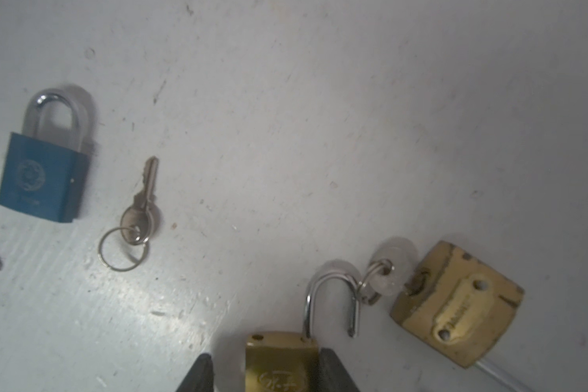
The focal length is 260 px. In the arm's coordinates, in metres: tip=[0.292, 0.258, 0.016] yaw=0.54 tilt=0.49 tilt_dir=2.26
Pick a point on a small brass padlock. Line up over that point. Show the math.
Small brass padlock: pixel (280, 381)
Where the gripper would land: (256, 373)
Error right in the picture ~ 0.009 m
Error up in the picture ~ 0.007 m (as if seen from straight overhead; perspective puts the point's pixel below the landing spot)
Picture right, in the arm's axes = (cos(yaw), sin(yaw)) = (cos(0.54), sin(0.54)) = (0.858, 0.514)
Picture up, in the arm's axes = (-sin(yaw), cos(yaw)) = (-0.514, 0.858)
Move = error right * picture right + error up * picture up = 0.009 * (0.858, 0.514) + 0.007 * (-0.514, 0.858) = (0.004, 0.011) m
Goal = tip + move = (0.292, 0.258) + (0.004, 0.011) = (0.296, 0.269) m
Distance to move = sqrt(0.004**2 + 0.011**2) = 0.012 m
Lined up before the move (within 0.02 m)? 0.012 < 0.02, so yes
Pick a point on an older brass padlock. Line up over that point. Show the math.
Older brass padlock: pixel (456, 307)
Where the gripper would land: (256, 373)
Error right in the picture ~ 0.063 m
Error up in the picture ~ 0.027 m
Picture right, in the arm's axes = (cos(yaw), sin(yaw)) = (cos(0.54), sin(0.54)) = (0.858, 0.514)
Picture up, in the arm's axes = (-sin(yaw), cos(yaw)) = (-0.514, 0.858)
Move = error right * picture right + error up * picture up = 0.063 * (0.858, 0.514) + 0.027 * (-0.514, 0.858) = (0.040, 0.056) m
Goal = tip + move = (0.292, 0.258) + (0.040, 0.056) = (0.332, 0.314) m
Distance to move = sqrt(0.040**2 + 0.056**2) = 0.069 m
Lined up before the move (within 0.02 m)? 0.069 >= 0.02, so no
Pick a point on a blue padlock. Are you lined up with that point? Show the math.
Blue padlock: pixel (43, 177)
Where the gripper would land: (256, 373)
Error right in the picture ~ -0.071 m
Error up in the picture ~ 0.065 m
Picture right, in the arm's axes = (cos(yaw), sin(yaw)) = (cos(0.54), sin(0.54)) = (0.858, 0.514)
Picture up, in the arm's axes = (-sin(yaw), cos(yaw)) = (-0.514, 0.858)
Move = error right * picture right + error up * picture up = -0.071 * (0.858, 0.514) + 0.065 * (-0.514, 0.858) = (-0.094, 0.019) m
Goal = tip + move = (0.292, 0.258) + (-0.094, 0.019) = (0.198, 0.277) m
Distance to move = sqrt((-0.094)**2 + 0.019**2) = 0.096 m
Lined up (within 0.02 m)? 0.096 >= 0.02, so no
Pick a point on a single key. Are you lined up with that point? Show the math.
Single key: pixel (139, 205)
Where the gripper would land: (256, 373)
Error right in the picture ~ -0.041 m
Error up in the picture ~ 0.056 m
Picture right, in the arm's axes = (cos(yaw), sin(yaw)) = (cos(0.54), sin(0.54)) = (0.858, 0.514)
Picture up, in the arm's axes = (-sin(yaw), cos(yaw)) = (-0.514, 0.858)
Move = error right * picture right + error up * picture up = -0.041 * (0.858, 0.514) + 0.056 * (-0.514, 0.858) = (-0.064, 0.027) m
Goal = tip + move = (0.292, 0.258) + (-0.064, 0.027) = (0.228, 0.285) m
Distance to move = sqrt((-0.064)**2 + 0.027**2) = 0.069 m
Lined up (within 0.02 m)? 0.069 >= 0.02, so no
